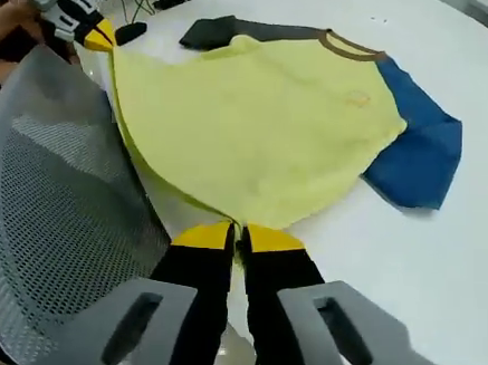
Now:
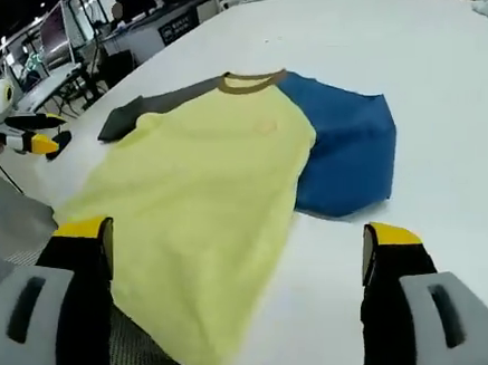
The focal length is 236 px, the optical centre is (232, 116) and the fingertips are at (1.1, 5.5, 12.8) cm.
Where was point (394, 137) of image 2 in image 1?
[457, 163]
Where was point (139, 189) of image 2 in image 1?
[218, 105]
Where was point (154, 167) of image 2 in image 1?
[239, 91]
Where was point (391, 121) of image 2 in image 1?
[460, 147]
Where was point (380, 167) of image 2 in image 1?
[440, 181]
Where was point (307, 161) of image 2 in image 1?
[389, 145]
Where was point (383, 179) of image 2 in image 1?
[439, 191]
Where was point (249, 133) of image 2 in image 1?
[341, 96]
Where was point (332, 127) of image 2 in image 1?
[416, 127]
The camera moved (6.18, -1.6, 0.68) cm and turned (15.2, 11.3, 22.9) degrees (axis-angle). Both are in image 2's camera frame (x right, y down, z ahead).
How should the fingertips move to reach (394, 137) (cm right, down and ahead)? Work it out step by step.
In image 1: (457, 163)
Lens distortion: too large to triangulate
Depth by eye: about 22.1 cm
Right of the camera: about 18.4 cm
Down from the camera: about 2.4 cm
Offset = (right, down, depth) - fingertips = (18.4, 2.4, 22.1) - (1.1, 5.5, 12.8) = (17.3, -3.1, 9.3) cm
Would closing now pinch that exact spot? no
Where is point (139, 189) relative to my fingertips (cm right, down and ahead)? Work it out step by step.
In image 1: (218, 105)
Lens distortion: too large to triangulate
Depth by eye: about 29.7 cm
Right of the camera: about -12.8 cm
Down from the camera: about 10.1 cm
Offset = (right, down, depth) - fingertips = (-12.8, 10.1, 29.7) - (1.1, 5.5, 12.8) = (-13.9, 4.6, 16.9) cm
Would closing now pinch that exact spot? no
